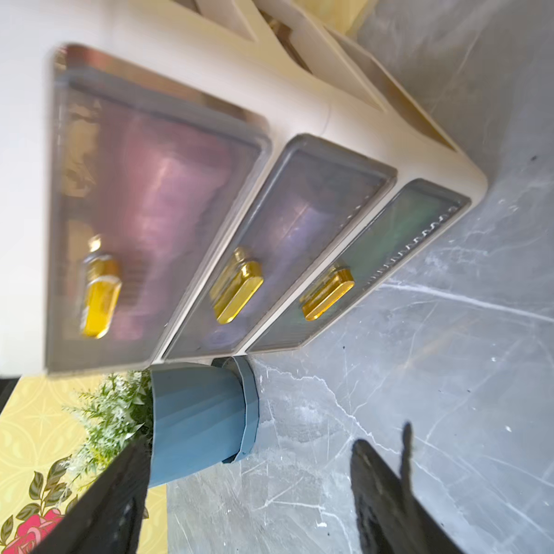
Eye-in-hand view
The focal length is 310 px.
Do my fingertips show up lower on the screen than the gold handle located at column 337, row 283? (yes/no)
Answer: Yes.
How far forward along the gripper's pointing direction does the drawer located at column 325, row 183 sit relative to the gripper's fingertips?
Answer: 8.1 centimeters.
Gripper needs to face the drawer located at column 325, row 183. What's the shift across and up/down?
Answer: 3.7 centimeters right, then 6.1 centimeters up.
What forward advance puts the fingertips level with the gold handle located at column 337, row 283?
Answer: 12.0 centimeters.
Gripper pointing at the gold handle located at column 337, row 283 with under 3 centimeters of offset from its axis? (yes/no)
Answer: No.
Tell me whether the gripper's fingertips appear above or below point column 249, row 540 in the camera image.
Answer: Above.
